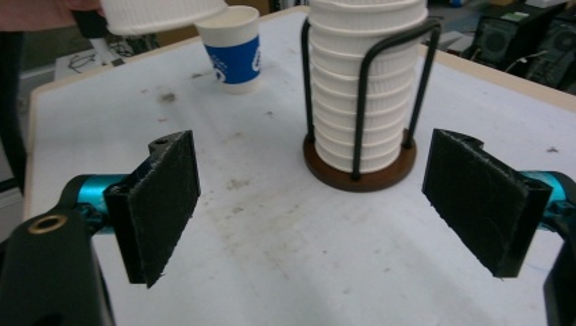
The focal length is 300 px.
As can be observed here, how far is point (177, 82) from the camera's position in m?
0.446

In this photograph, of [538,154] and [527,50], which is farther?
[527,50]

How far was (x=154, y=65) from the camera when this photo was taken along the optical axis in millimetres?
501

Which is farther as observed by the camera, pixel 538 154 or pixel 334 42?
pixel 538 154

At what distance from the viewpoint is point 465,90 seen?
1.165 feet

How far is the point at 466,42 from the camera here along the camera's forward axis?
1.559 metres

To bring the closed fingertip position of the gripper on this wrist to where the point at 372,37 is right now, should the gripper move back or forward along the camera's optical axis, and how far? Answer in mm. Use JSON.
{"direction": "forward", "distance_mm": 64}

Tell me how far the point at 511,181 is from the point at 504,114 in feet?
0.999

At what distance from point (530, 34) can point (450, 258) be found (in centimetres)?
154.6

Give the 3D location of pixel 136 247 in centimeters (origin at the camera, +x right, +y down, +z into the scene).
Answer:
(-3.7, 2.1, 7.1)

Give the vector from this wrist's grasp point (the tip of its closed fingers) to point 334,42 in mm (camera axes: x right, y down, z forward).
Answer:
(21, -83, 76)

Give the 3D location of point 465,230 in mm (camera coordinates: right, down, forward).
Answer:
(54, 21, 89)

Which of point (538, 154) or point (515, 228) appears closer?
point (515, 228)

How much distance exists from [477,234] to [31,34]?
2.954 meters

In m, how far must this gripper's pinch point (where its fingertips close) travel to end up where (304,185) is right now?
0.155

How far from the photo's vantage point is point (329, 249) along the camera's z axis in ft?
0.717

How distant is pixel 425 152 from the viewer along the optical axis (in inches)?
11.14

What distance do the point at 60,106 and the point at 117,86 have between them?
82mm

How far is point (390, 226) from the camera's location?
228mm

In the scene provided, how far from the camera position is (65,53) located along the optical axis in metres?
2.288

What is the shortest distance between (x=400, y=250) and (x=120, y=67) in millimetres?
528

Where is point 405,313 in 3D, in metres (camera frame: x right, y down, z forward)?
(0.073, 0.094, 0.182)

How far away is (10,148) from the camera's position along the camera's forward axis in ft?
1.127

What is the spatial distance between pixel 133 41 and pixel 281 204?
223.0cm

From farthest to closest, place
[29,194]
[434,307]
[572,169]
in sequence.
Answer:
[29,194]
[572,169]
[434,307]

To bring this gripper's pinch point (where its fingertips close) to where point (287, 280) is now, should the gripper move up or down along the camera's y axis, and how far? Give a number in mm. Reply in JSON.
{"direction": "down", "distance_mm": 75}

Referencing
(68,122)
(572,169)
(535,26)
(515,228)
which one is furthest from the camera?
(535,26)
